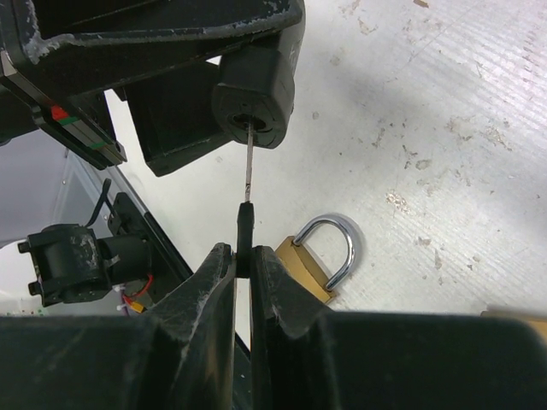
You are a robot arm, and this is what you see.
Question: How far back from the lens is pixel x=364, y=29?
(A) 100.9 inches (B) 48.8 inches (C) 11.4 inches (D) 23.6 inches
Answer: (C) 11.4 inches

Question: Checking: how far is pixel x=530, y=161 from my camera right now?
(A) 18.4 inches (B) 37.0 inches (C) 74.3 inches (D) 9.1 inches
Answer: (D) 9.1 inches

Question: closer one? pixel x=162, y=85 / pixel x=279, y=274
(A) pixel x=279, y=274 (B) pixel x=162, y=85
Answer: (A) pixel x=279, y=274

